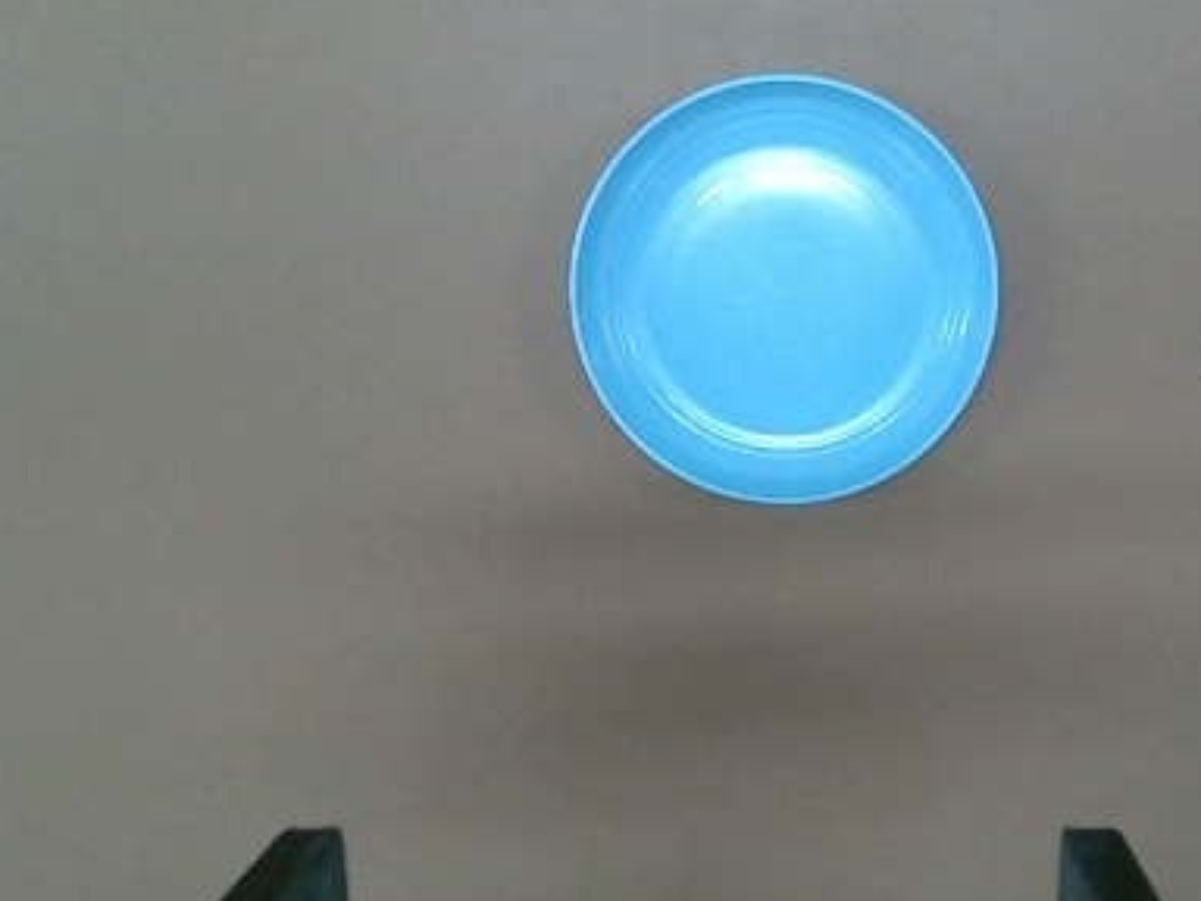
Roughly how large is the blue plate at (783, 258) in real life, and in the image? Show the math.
True size ≈ 19.6 cm
Edges: (783, 76), (783, 502)
Size in pixels = 502 - 76 = 426 px
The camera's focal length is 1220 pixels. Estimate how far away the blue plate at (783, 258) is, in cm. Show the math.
Depth = focal length · true size / size in pixels = 1220 · 19.6 / 426 = 56.1 cm
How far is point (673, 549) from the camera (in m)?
0.600
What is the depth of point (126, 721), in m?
0.615
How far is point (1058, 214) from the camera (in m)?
0.575
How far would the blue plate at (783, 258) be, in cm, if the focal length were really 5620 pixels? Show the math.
Depth = focal length · true size / size in pixels = 5620 · 19.6 / 426 = 258.6 cm
